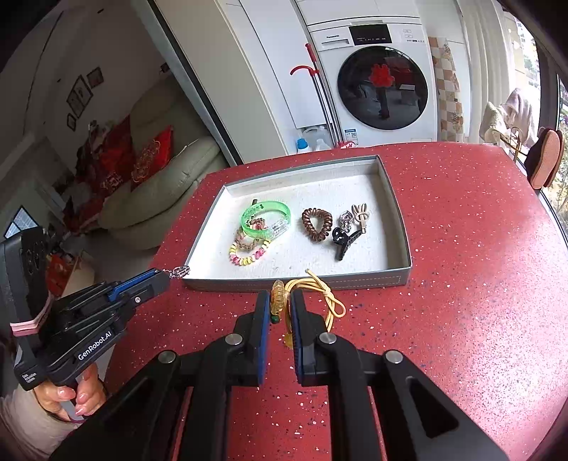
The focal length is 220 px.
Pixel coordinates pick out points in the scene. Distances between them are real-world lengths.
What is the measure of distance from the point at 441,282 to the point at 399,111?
44.94 inches

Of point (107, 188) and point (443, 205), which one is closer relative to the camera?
point (443, 205)

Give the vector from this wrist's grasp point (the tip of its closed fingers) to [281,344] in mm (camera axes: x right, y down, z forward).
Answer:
(2, 75, 90)

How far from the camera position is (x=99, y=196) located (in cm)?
148.0

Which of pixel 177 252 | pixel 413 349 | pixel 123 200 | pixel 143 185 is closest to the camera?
pixel 413 349

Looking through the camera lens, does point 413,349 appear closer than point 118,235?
Yes

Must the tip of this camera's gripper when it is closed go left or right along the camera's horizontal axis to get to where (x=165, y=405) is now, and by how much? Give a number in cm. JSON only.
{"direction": "left", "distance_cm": 3.6}

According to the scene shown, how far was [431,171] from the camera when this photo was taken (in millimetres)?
290

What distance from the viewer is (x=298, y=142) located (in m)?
1.167

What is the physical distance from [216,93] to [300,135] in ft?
1.947

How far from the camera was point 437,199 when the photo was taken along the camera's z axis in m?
0.255

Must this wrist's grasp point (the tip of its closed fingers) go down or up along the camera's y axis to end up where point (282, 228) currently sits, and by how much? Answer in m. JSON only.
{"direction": "up", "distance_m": 0.055}

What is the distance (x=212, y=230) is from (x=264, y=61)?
1.066 metres

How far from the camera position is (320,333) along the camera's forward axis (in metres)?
0.085

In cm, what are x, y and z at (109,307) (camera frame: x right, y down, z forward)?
(-13.1, 5.1, 12.6)

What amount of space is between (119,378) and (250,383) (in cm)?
37.7

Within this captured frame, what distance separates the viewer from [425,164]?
0.306m

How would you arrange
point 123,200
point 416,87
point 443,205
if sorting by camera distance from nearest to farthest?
1. point 443,205
2. point 416,87
3. point 123,200

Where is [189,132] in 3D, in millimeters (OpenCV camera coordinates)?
(-573, -712, 1207)

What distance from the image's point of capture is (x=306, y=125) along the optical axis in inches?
46.84

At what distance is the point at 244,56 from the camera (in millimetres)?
656

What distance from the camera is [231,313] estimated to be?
0.267 metres

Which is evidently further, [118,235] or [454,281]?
[118,235]

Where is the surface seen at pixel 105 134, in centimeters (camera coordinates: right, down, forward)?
(-208.2, -130.2, 177.8)

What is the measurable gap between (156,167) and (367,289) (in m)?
1.377

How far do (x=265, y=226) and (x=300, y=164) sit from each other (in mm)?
185

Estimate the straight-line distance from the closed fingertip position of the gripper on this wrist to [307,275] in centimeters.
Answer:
13.0
